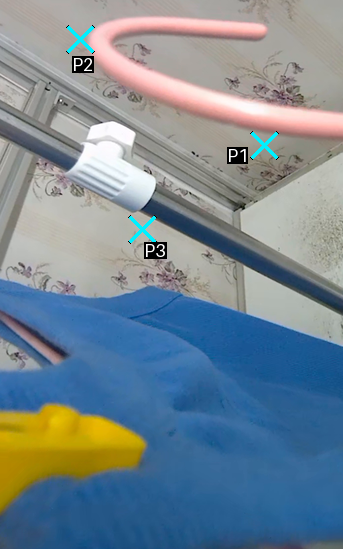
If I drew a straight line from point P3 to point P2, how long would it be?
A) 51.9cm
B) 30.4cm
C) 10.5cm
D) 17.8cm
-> B) 30.4cm
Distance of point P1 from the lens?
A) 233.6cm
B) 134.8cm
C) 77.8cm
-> C) 77.8cm
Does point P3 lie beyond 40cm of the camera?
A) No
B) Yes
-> B) Yes
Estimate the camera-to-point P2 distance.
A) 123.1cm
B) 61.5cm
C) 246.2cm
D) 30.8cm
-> B) 61.5cm
